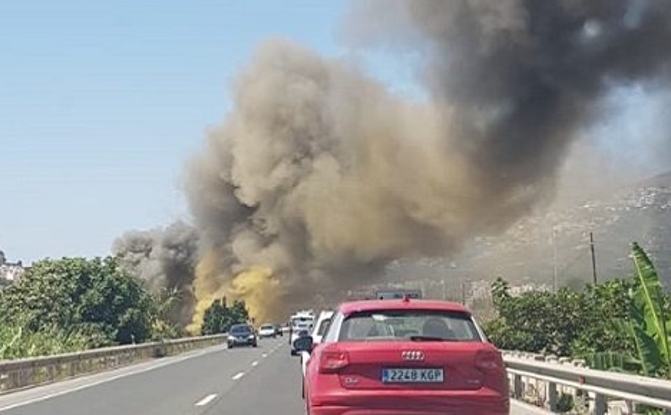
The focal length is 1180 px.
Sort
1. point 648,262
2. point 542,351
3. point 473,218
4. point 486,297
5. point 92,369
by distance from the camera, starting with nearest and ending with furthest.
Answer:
1. point 648,262
2. point 542,351
3. point 92,369
4. point 486,297
5. point 473,218

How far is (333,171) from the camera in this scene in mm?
73841

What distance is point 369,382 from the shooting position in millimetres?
10231

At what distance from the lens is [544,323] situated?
29875mm

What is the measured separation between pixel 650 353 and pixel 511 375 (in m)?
4.86

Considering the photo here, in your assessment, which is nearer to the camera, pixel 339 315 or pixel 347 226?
pixel 339 315

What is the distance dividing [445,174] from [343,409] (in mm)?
42813

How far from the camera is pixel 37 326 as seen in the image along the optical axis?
1963 inches

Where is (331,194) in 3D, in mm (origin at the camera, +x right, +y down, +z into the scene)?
(-216, -793, 72552)

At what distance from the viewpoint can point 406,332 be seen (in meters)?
11.2

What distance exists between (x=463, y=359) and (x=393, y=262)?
2619 inches

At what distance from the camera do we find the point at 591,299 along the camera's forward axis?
98.0 feet

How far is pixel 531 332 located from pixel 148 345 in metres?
21.2

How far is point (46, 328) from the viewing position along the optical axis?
47.2 meters

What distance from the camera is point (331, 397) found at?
10245 mm

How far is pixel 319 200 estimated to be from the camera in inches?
2924

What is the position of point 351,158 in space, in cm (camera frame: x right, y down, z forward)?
(101, -298, 7210)

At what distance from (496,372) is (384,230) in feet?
193

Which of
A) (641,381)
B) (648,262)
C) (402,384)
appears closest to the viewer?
(402,384)

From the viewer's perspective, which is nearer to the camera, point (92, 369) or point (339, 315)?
point (339, 315)

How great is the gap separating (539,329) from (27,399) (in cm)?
1342

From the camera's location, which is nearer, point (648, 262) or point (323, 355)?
point (323, 355)

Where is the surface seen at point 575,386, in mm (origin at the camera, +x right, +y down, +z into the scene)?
(3094, 2310, 15145)
